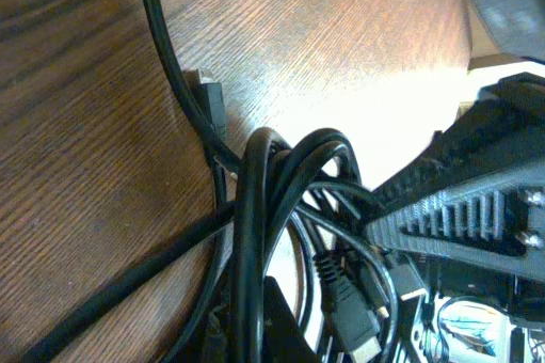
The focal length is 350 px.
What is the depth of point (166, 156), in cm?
15.0
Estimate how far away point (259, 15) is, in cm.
19.8
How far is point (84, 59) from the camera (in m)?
0.124
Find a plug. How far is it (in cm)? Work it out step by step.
Position in the image: (351, 318)
Endpoints: (324, 319), (362, 295)
Size in the image = sqrt((362 - 324)^2 + (319 - 295)^2) = 45 px
Physical size ≈ 2.0 cm
Distance from the camera = focal length * physical size / size in the image = 350 * 2.0 / 45 = 15.6 cm
